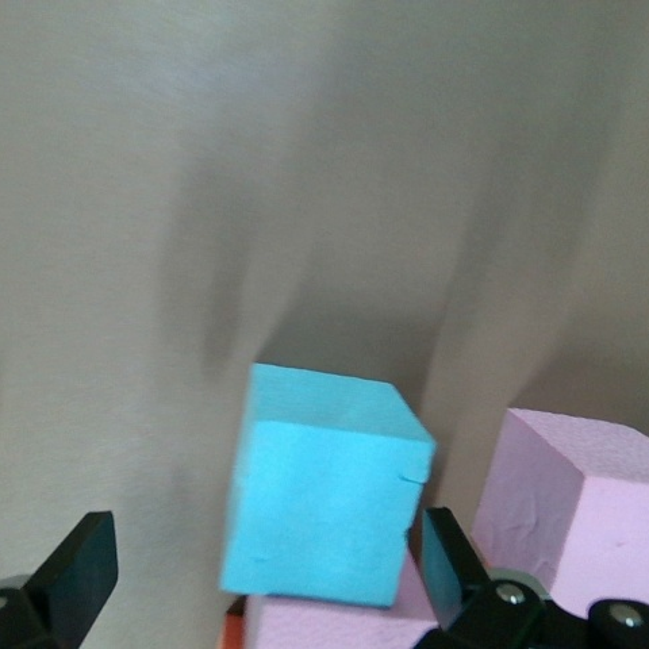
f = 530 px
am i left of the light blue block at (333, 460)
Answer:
Yes
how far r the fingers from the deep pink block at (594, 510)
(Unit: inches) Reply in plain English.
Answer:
Straight-line range from the fingertips to the deep pink block at (594, 510): 4.2 inches.
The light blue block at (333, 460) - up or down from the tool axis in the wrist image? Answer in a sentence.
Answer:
Judging by the wrist camera, the tool tip reaches alignment with the light blue block at (333, 460) by moving up.
